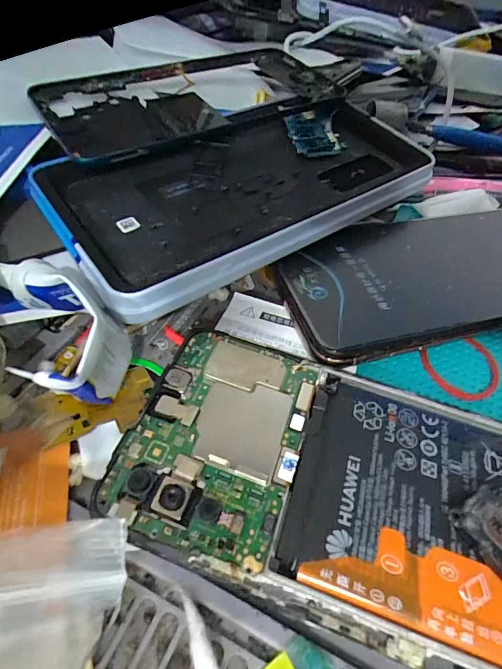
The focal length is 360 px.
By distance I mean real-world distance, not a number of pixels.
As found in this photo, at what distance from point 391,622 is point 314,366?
74mm

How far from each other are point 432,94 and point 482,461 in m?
0.318

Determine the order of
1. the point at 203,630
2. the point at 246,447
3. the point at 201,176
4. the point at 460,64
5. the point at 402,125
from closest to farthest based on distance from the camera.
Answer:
the point at 203,630
the point at 246,447
the point at 201,176
the point at 402,125
the point at 460,64

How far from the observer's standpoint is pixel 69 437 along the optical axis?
0.386 feet

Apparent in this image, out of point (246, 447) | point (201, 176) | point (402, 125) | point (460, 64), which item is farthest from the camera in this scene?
point (460, 64)

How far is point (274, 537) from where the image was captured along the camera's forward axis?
0.097 m

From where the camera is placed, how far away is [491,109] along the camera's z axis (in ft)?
1.008

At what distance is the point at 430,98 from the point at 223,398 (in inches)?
12.79

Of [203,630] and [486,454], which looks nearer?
[203,630]

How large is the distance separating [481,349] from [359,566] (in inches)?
4.23

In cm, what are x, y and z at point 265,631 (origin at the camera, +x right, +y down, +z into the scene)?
(0.4, 7.4, 9.1)

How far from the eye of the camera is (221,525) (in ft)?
0.320

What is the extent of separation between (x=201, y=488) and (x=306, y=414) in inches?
1.58

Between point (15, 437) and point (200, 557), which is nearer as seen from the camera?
point (200, 557)

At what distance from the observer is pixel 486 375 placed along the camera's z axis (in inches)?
5.74

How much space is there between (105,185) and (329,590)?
17.8 cm

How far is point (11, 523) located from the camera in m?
0.100

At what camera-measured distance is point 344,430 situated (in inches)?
4.58

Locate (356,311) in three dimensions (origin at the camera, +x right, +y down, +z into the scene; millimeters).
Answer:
(43, -9, 149)

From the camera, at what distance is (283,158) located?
0.641ft

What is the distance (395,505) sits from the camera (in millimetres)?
102

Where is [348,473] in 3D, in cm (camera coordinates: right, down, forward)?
(2.9, 4.1, 10.7)
